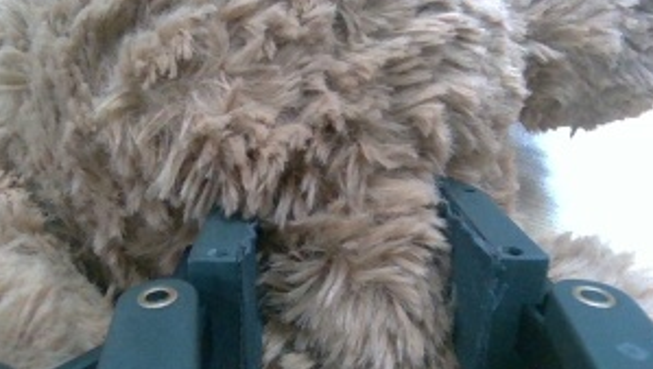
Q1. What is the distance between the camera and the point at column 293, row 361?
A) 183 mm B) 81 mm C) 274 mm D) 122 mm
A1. B)

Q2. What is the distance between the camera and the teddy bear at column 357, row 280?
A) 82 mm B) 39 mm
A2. A)

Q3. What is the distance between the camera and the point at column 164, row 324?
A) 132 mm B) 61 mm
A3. B)

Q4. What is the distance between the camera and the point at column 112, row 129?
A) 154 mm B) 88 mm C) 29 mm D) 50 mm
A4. B)

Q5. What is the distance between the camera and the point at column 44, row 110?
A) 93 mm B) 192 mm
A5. A)

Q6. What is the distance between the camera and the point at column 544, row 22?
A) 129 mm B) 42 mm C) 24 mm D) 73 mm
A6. A)

